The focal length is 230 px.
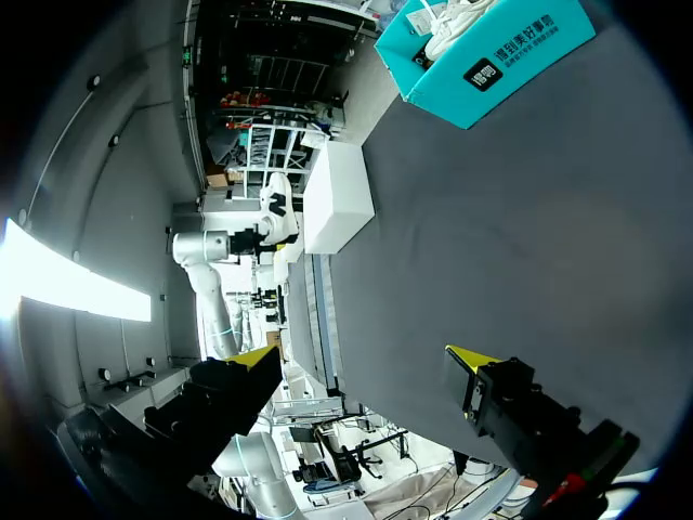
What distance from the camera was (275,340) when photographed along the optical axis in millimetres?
4223

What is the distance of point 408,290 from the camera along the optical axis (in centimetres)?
56.2

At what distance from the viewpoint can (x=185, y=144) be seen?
2.73 metres

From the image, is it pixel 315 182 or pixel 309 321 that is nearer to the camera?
pixel 315 182

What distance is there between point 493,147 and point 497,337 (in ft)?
1.10

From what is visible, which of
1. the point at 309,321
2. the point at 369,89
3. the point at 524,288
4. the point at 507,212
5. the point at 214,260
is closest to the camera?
the point at 524,288

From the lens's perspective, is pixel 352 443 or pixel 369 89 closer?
pixel 369 89

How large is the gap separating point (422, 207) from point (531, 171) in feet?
0.90

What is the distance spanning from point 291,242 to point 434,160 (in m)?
0.53

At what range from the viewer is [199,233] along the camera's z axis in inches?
22.23

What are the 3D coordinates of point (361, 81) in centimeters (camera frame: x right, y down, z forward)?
(-2.4, -258.7, 241.6)

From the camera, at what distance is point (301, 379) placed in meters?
3.99

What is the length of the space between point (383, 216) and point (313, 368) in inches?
54.66

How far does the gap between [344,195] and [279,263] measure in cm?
222.0

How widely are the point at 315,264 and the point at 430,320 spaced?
1.05m

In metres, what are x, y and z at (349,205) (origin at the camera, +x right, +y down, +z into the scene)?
(-0.041, -0.184, 0.668)

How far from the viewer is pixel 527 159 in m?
0.26

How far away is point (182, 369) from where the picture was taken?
10.190ft

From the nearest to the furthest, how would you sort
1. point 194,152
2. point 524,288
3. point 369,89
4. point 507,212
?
1. point 524,288
2. point 507,212
3. point 369,89
4. point 194,152

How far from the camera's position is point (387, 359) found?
2.158ft

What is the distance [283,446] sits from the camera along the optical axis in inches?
146.63

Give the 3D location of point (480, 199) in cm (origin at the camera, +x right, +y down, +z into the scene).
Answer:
(21.2, -12.1, 36.1)

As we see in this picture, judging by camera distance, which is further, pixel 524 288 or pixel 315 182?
pixel 315 182
